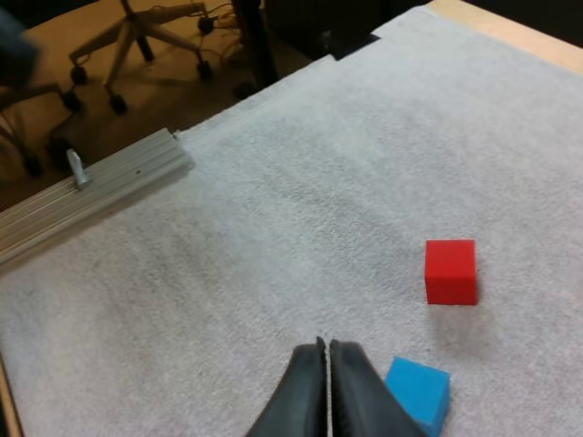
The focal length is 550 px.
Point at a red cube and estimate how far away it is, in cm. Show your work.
Pixel: (450, 259)
Edges: (451, 240), (451, 304)
Size in the image = 304 - 240 = 64 px
Real size ~ 5.2 cm
Distance from the camera = focal length * real size / size in the image = 550 * 5.2 / 64 = 44.7 cm
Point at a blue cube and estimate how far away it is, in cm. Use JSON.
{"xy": [420, 387], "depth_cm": 37.0}
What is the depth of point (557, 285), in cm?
45.0
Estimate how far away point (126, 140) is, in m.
1.998
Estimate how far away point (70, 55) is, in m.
2.301
